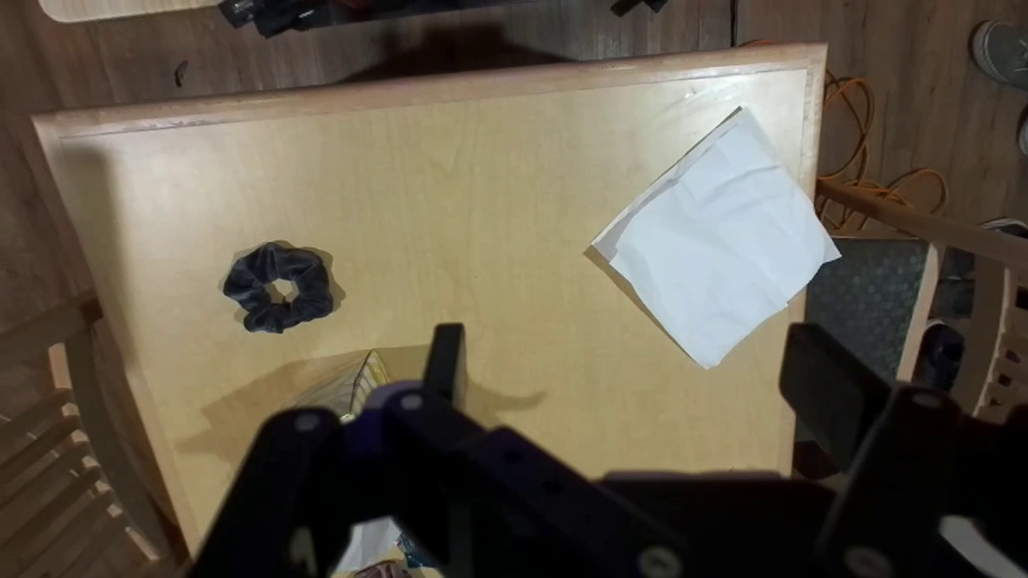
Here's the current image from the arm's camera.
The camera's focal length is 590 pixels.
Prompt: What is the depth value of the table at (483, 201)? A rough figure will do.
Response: 59 centimeters

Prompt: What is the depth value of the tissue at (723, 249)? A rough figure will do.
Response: 62 centimeters

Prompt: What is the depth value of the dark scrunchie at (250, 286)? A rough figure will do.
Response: 59 centimeters

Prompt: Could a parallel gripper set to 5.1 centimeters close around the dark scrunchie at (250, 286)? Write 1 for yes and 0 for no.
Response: 0

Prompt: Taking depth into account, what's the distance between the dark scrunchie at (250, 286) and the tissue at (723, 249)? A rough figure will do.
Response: 49 centimeters

